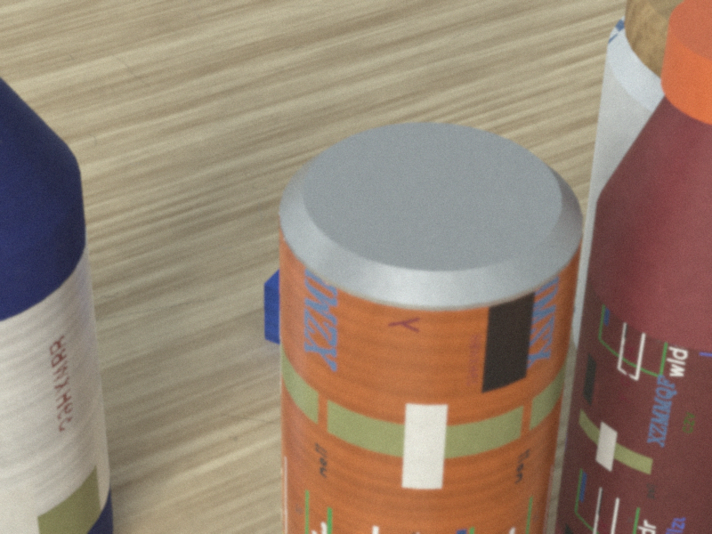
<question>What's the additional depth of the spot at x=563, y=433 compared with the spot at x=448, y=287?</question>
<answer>approx. 0.166 metres</answer>
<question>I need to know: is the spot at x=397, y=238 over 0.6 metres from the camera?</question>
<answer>nope</answer>
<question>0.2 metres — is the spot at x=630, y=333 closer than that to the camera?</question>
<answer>nope</answer>
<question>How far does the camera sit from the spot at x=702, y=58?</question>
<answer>approx. 0.314 metres</answer>
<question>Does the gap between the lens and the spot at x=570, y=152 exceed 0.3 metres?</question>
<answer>yep</answer>
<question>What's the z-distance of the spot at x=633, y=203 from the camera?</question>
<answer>approx. 0.337 metres</answer>
